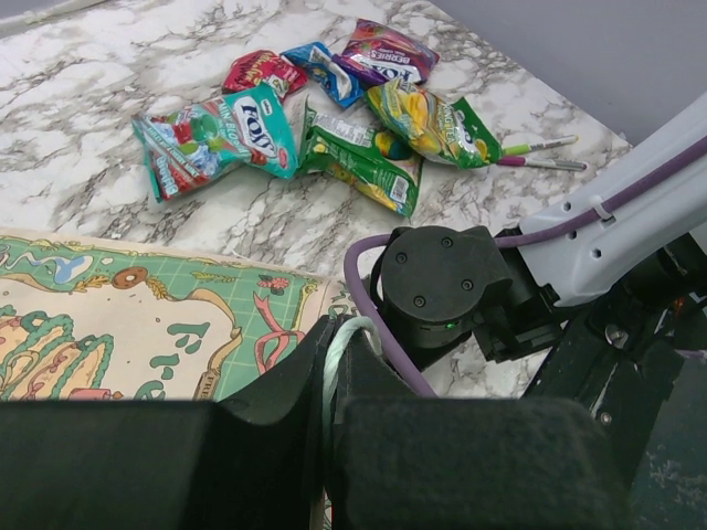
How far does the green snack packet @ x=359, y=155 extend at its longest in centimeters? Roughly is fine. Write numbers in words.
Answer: fifteen centimetres
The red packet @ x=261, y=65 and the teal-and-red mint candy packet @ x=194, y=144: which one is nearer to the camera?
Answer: the teal-and-red mint candy packet
